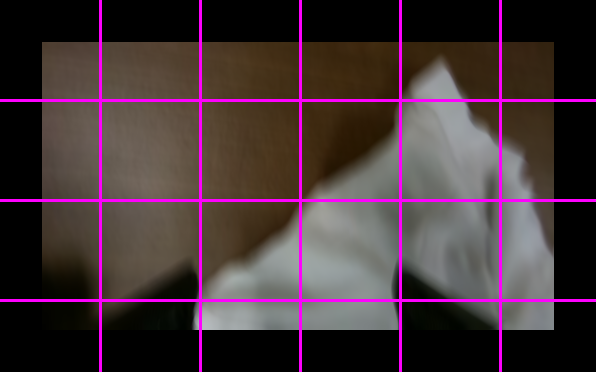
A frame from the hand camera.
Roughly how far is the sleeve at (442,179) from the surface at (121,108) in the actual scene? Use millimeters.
194
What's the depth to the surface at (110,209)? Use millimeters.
139
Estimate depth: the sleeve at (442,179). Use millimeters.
166
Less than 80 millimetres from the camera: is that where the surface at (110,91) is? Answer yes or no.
No.
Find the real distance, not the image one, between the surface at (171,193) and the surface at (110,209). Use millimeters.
33
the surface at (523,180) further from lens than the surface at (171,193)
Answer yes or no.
Yes.
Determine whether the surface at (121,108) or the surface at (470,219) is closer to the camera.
surface at (121,108)
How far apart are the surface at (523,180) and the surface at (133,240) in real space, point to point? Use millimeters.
249
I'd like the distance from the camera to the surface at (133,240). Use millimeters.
141
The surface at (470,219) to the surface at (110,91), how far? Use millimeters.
229
